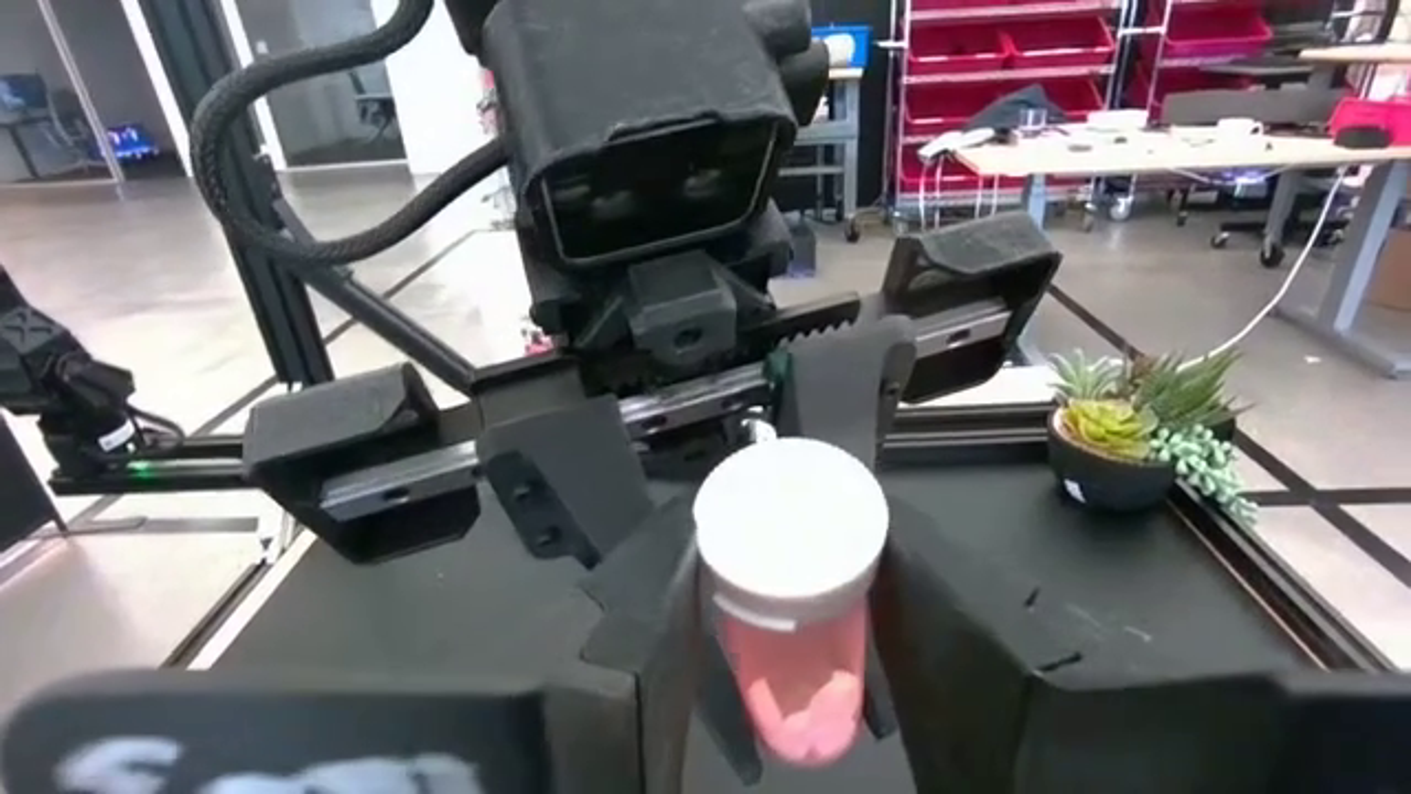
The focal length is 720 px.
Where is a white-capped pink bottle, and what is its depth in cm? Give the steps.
Pixel: (790, 503)
Endpoints: (713, 602), (865, 602)
Span in pixels = 865 - 713 = 152 px
Physical span ≈ 1.9 cm
Depth = focal length · physical span / span in pixels = 720 · 1.9 / 152 = 9.0 cm
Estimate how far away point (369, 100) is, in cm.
483.3
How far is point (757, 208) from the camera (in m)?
0.151
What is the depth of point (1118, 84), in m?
3.936
